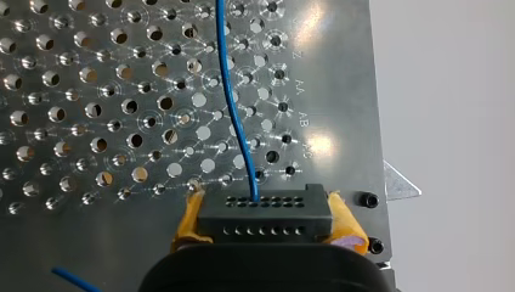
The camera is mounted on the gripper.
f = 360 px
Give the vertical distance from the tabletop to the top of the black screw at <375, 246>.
2.1 centimeters
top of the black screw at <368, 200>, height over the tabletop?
2.0 centimeters
